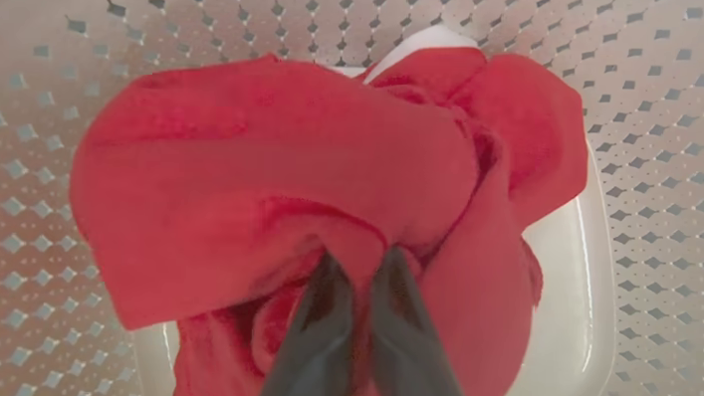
Along the viewing direction, how far away is point <681, 254>?
A) 23.6 cm B) 11.1 cm
-> A
Compute the depth of point <342, 32> in camera coordinates.
A) 11.8 cm B) 4.0 cm C) 20.3 cm D) 6.9 cm
-> C
How far off is point <84, 76> from whoever took this picture?
A) 60.2 cm B) 16.9 cm C) 31.9 cm D) 8.9 cm
-> B
Please tell me the depth of point <686, 312> as seen from the camera.
A) 38.3 cm B) 23.3 cm
-> B
Camera distance of point <13, 91>?
A) 9.5 cm B) 15.1 cm C) 37.7 cm D) 23.8 cm
-> B
dist point <681, 254> to point <342, 32>?
A) 19.7 cm B) 32.9 cm
-> A
how about point <672, 317>, is it farther than 30 cm from the camera
A) Yes B) No
-> B
